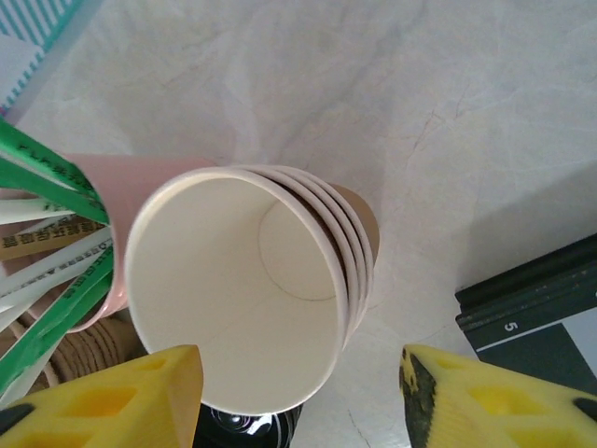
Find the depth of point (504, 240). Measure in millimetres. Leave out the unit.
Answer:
207
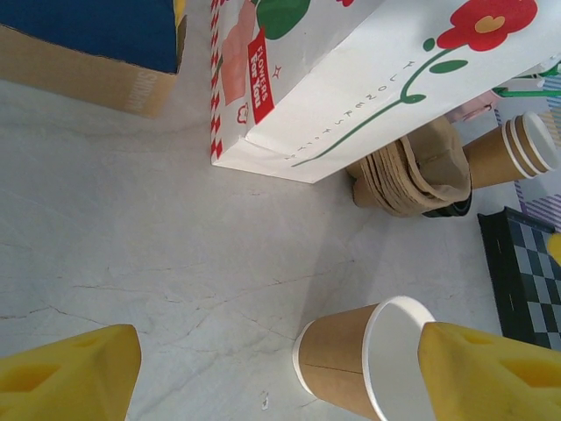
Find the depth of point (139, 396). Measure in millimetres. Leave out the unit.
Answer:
213
